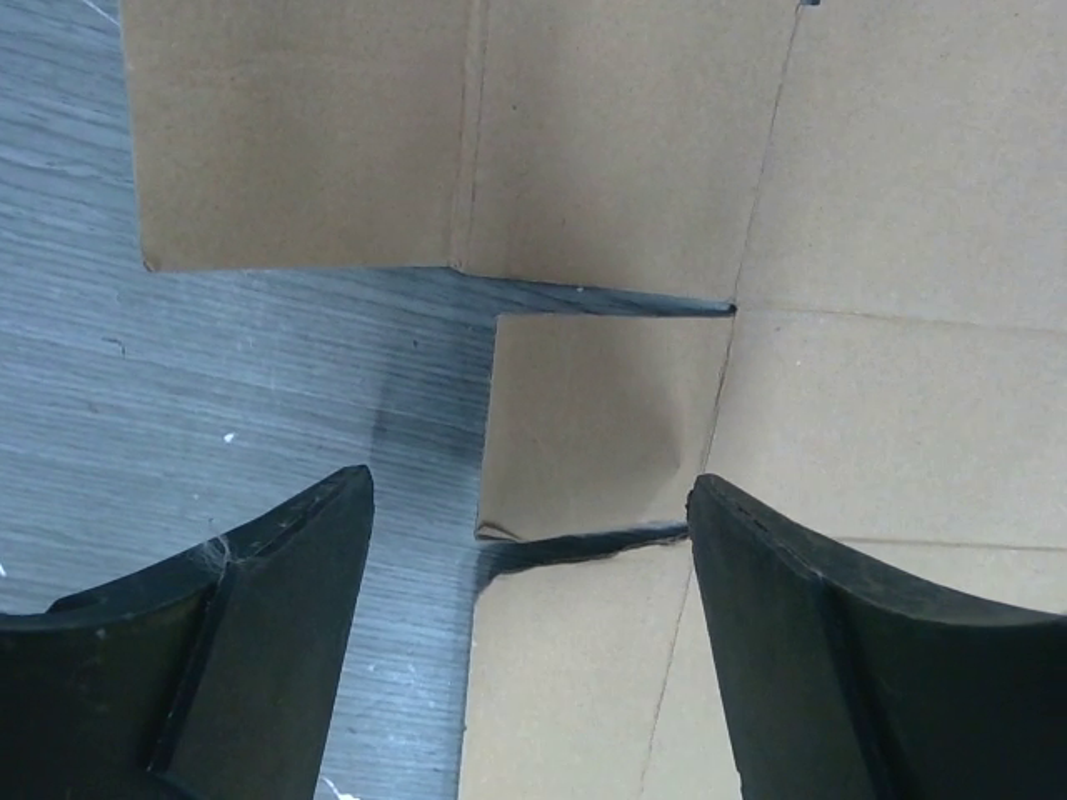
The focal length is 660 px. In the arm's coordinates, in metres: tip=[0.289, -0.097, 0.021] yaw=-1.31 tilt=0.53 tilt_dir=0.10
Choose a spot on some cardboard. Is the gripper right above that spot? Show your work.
Cardboard: pixel (557, 140)
Where the gripper would land: (520, 457)
Gap right in the picture ≈ 0.007 m
Gap up in the picture ≈ 0.072 m
Picture right, in the arm's axes = (cos(yaw), sin(yaw)) = (cos(-1.31), sin(-1.31)) = (0.258, -0.966)
Picture up, in the arm's axes = (-sin(yaw), cos(yaw)) = (0.966, 0.258)
Move = gap right × picture right + gap up × picture up = 0.007 × (0.258, -0.966) + 0.072 × (0.966, 0.258) = (0.071, 0.012) m
New position = tip + move = (0.289, -0.097) + (0.071, 0.012) = (0.360, -0.085) m
Distance to move = √(0.071² + 0.012²) = 0.072 m
Lined up (within 0.02 m)? 0.072 ≥ 0.02, so no
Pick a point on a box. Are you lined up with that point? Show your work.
Box: pixel (839, 167)
Where the gripper would land: (520, 457)
Gap right in the picture ≈ 0.068 m
Gap up in the picture ≈ 0.068 m
Picture right, in the arm's axes = (cos(yaw), sin(yaw)) = (cos(-1.31), sin(-1.31)) = (0.258, -0.966)
Picture up, in the arm's axes = (-sin(yaw), cos(yaw)) = (0.966, 0.258)
Move = gap right × picture right + gap up × picture up = 0.068 × (0.258, -0.966) + 0.068 × (0.966, 0.258) = (0.083, -0.048) m
New position = tip + move = (0.289, -0.097) + (0.083, -0.048) = (0.372, -0.145) m
Distance to move = √(0.083² + (-0.048)²) = 0.096 m
Lined up (within 0.02 m)? 0.096 ≥ 0.02, so no
